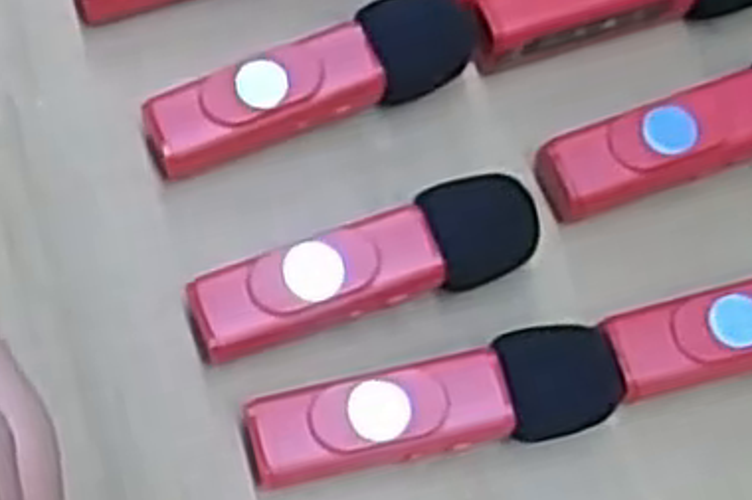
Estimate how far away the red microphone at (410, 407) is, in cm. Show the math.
Edges: (243, 439), (620, 368)
True size across the view ≈ 6.8 cm
Size in pixels = √((620 - 243)² + (439 - 368)²) = 384 px
Focal length ≈ 1340 px
Distance = focal length · true size / size in pixels = 1340 · 6.8 / 384 = 23.7 cm
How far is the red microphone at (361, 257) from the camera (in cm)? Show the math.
Edges: (193, 337), (536, 205)
True size across the view ≈ 6.8 cm
Size in pixels = √((536 - 193)² + (337 - 205)²) = 368 px
Distance = focal length · true size / size in pixels = 1340 · 6.8 / 368 = 24.8 cm
